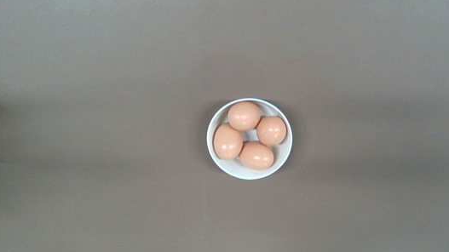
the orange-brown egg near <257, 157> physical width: 1.8 inches.
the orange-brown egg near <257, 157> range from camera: 18.2 inches.
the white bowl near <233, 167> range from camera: 19.3 inches.
